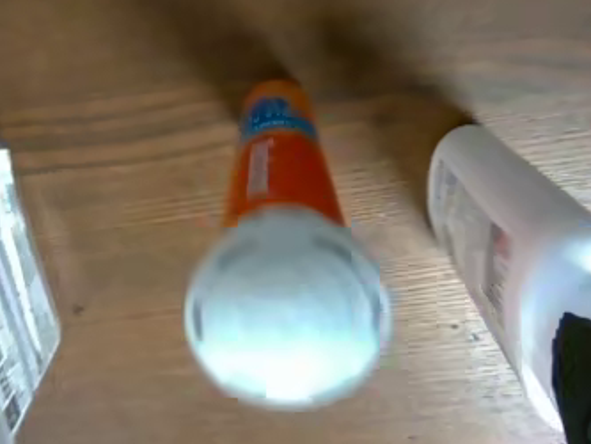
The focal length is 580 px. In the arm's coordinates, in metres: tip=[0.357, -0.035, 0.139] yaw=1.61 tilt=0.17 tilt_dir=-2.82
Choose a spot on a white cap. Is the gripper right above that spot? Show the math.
White cap: pixel (286, 309)
Spot straight below the gripper: (234, 327)
Offset right in the image ≈ 0.009 m
Offset up in the image ≈ 0.004 m
Image right, in the arm's axes = (cos(yaw), sin(yaw)) = (cos(1.61), sin(1.61)) = (-0.039, 0.999)
Image up, in the arm's axes = (-sin(yaw), cos(yaw)) = (-0.999, -0.039)
Move = offset right × image right + offset up × image up = 0.009 × (-0.039, 0.999) + 0.004 × (-0.999, -0.039) = (-0.004, 0.009) m
Goal = tip + move = (0.357, -0.035) + (-0.004, 0.009) = (0.353, -0.026) m
Length of the move = √((-0.004)² + 0.009²) = 0.010 m
Lined up (within 0.02 m)? 0.010 < 0.02, so yes
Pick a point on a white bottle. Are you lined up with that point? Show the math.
White bottle: pixel (543, 263)
Spot straight below the gripper: (234, 327)
Offset right in the image ≈ 0.073 m
Offset up in the image ≈ -0.005 m (measured in the arm's xy plane; from this camera angle, the point appears above the landing spot)
Image right, in the arm's axes = (cos(yaw), sin(yaw)) = (cos(1.61), sin(1.61)) = (-0.039, 0.999)
Image up, in the arm's axes = (-sin(yaw), cos(yaw)) = (-0.999, -0.039)
Move = offset right × image right + offset up × image up = 0.073 × (-0.039, 0.999) + (-0.005) × (-0.999, -0.039) = (0.002, 0.073) m
Goal = tip + move = (0.357, -0.035) + (0.002, 0.073) = (0.359, 0.038) m
Length of the move = √(0.002² + 0.073²) = 0.073 m
Lined up (within 0.02 m)? 0.073 ≥ 0.02, so no
